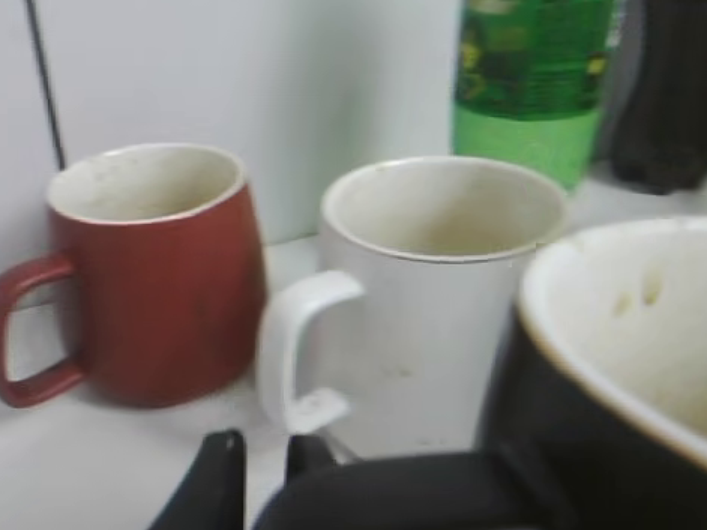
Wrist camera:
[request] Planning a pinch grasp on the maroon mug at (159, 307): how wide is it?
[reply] 0.100 metres.
